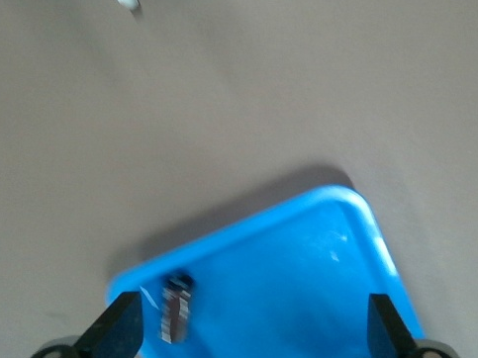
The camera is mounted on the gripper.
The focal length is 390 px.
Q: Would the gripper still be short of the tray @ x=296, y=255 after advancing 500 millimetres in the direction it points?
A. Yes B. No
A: B
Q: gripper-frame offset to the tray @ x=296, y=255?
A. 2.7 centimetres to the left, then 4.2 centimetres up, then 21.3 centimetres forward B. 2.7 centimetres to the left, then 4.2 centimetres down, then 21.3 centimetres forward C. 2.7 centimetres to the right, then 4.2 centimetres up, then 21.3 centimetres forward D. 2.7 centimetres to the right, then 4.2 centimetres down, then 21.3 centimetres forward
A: D
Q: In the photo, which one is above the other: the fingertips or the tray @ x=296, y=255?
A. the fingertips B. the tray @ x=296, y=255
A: B
